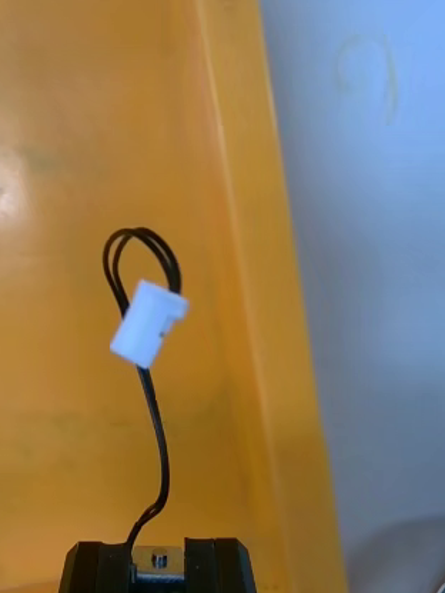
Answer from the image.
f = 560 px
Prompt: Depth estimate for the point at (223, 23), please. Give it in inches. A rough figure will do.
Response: 6

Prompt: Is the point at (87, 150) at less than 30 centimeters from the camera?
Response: yes

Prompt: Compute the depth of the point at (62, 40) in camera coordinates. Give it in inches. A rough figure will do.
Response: 8

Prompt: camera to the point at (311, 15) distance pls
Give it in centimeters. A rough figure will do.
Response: 21

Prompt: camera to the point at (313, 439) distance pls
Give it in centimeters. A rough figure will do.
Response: 16

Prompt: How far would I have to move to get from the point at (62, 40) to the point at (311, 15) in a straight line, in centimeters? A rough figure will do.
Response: 9

